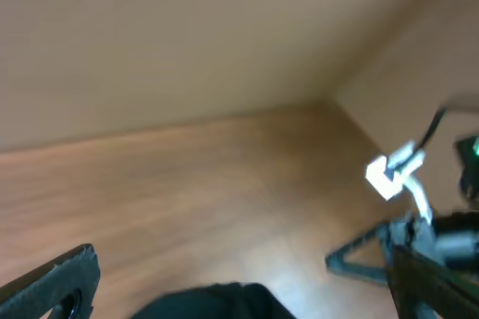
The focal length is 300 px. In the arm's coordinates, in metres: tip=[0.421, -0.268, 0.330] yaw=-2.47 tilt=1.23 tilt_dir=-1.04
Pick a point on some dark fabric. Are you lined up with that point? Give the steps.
Dark fabric: at (233, 300)
Spot straight below the gripper: below the image
Offset right in the image: about 0.112 m
Offset up in the image: about 0.088 m
Image right, in the arm's axes = (cos(yaw), sin(yaw)) = (cos(-2.47), sin(-2.47)) = (-0.783, -0.622)
Image up, in the arm's axes = (-sin(yaw), cos(yaw)) = (0.622, -0.783)
Move = offset right * image right + offset up * image up = 0.112 * (-0.783, -0.622) + 0.088 * (0.622, -0.783) = (-0.033, -0.139) m
New position = tip + move = (0.421, -0.268) + (-0.033, -0.139) = (0.388, -0.407) m
Distance to move = sqrt((-0.033)^2 + (-0.139)^2) = 0.143 m
Lined up (within 0.02 m)? 0.143 >= 0.02, so no
